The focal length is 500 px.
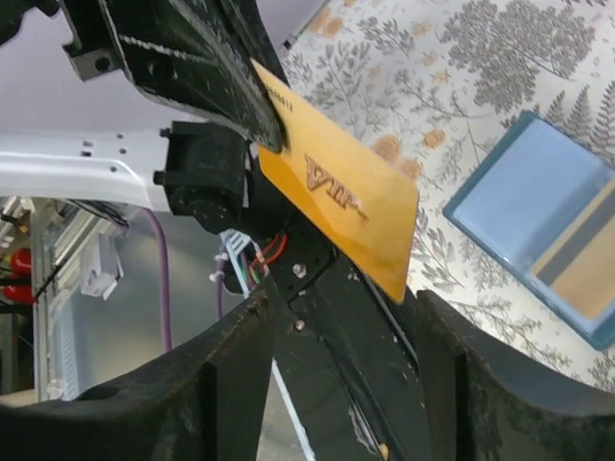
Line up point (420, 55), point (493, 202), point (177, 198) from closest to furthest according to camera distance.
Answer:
point (493, 202)
point (177, 198)
point (420, 55)

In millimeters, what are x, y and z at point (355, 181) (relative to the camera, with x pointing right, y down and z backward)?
(15, -15, -149)

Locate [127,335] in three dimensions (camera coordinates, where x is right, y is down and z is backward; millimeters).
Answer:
(-244, 144, -696)

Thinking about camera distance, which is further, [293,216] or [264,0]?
[264,0]

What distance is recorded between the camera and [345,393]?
41.9 cm

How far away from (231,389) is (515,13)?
456 millimetres

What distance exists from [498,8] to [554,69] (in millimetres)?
99

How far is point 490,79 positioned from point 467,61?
3.6 centimetres

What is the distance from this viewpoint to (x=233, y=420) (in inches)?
3.69

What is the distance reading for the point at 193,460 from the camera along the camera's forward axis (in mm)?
71

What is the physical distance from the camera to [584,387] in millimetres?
73

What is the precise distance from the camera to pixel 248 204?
489 mm

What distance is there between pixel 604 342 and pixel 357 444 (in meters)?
0.20

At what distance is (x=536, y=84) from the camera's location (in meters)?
0.40

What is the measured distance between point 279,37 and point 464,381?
0.69m

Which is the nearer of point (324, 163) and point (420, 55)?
point (324, 163)

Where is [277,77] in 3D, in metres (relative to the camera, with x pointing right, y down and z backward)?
(-0.010, -0.051, -0.168)

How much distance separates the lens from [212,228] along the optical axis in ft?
1.60

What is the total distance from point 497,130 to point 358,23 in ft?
0.84

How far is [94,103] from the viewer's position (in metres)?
0.71

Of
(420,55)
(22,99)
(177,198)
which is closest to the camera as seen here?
(177,198)

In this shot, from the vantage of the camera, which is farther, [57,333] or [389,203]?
[57,333]

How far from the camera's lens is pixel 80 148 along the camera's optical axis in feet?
1.44
